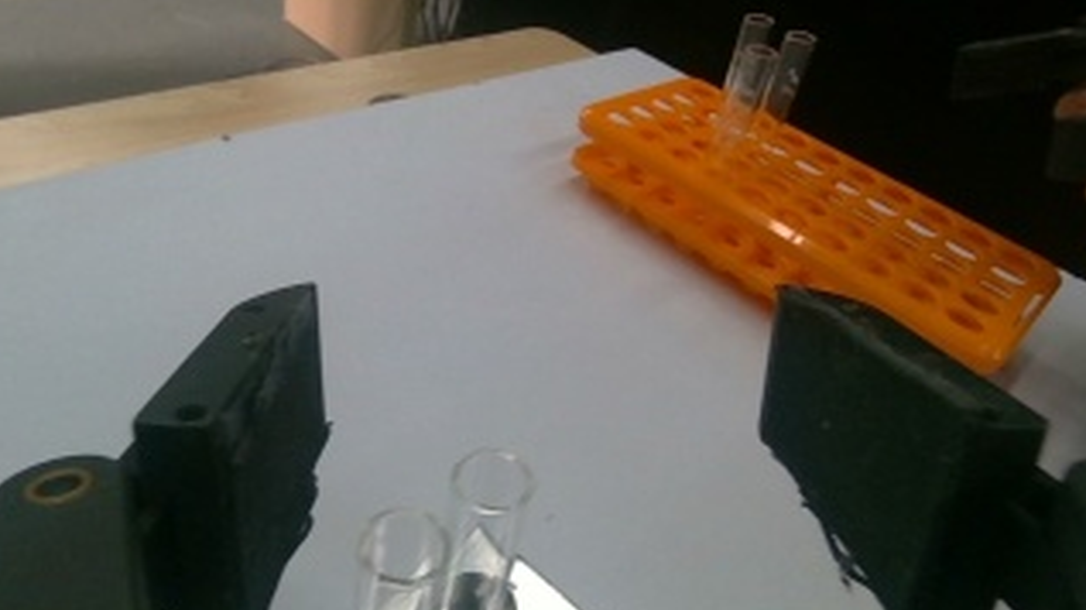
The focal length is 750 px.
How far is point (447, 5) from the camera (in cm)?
163.9
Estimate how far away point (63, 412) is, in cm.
26.3
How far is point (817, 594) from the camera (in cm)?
26.5
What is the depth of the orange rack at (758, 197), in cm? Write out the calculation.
True size: about 24.1 cm
Edge pixels: (584, 110), (1018, 338)
Size in pixels = sqrt((1018 - 584)^2 + (338 - 110)^2) = 490 px
Depth = focal length * true size / size in pixels = 750 * 24.1 / 490 = 36.9 cm
